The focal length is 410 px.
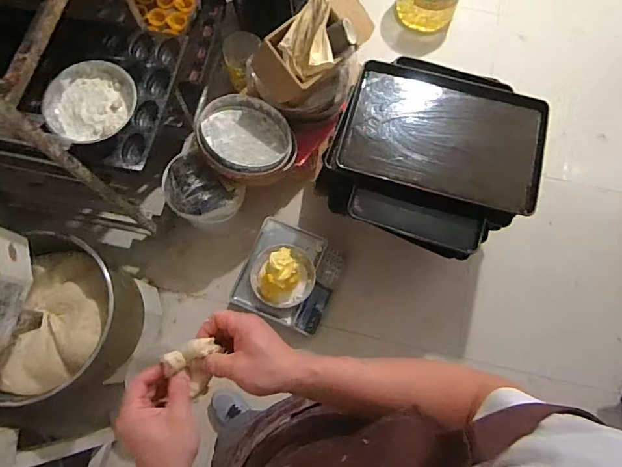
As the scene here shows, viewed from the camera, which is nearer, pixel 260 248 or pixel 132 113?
pixel 132 113

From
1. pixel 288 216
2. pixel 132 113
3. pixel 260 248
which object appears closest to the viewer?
pixel 132 113

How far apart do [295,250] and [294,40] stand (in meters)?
0.693

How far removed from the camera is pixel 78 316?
1.094 metres

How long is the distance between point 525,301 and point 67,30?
1.820 meters

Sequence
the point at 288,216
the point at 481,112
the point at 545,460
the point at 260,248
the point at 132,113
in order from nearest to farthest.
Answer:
the point at 545,460
the point at 132,113
the point at 481,112
the point at 260,248
the point at 288,216

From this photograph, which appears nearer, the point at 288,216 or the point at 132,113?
the point at 132,113

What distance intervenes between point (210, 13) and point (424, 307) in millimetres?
1381

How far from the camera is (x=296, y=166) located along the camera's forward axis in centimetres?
158.5

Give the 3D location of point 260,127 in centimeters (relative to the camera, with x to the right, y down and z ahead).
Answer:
(-17.7, -37.6, 144.6)

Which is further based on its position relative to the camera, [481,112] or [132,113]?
[481,112]

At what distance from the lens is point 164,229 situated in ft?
5.483

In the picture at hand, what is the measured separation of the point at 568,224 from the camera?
1.650 meters

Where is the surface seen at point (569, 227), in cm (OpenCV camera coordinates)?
(104.0, -2.2, 164.9)

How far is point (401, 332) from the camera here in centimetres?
161.1

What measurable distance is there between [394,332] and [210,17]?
141.2 centimetres

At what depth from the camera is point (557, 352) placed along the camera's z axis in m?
1.643

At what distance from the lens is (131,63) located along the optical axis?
3.559ft

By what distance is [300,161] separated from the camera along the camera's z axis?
1.572 meters

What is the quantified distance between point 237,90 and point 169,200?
616mm

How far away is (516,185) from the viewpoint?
1.236m

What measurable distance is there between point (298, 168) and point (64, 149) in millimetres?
855

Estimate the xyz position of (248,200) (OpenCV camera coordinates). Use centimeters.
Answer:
(-25.3, -13.3, 166.1)
